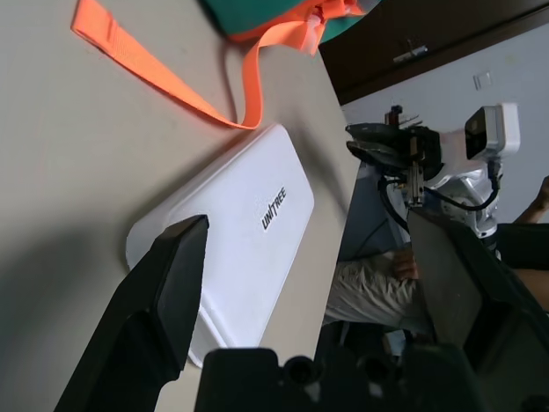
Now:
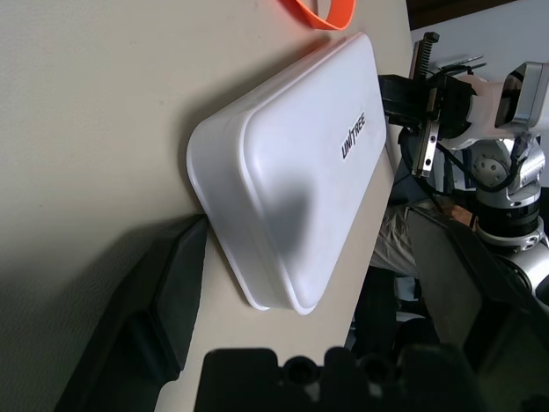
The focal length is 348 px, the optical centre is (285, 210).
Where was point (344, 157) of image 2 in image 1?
[265, 228]
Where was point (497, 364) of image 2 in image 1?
on the gripper
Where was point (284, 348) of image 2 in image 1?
hidden
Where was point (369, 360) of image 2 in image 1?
on the gripper
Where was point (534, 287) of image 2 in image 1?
hidden
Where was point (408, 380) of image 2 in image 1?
on the gripper
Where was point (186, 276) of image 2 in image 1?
on the gripper
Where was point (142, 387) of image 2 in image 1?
on the gripper
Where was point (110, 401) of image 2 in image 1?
on the gripper
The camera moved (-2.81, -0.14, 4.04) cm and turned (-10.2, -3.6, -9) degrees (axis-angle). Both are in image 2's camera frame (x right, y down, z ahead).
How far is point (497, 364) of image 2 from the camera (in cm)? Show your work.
Same point in image 1: it moves with the camera, so can't triangulate
Depth by eye ≈ 7.6 cm
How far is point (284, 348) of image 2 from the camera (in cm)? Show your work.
Same point in image 1: hidden, so can't triangulate
Depth by eye ≈ 20.0 cm
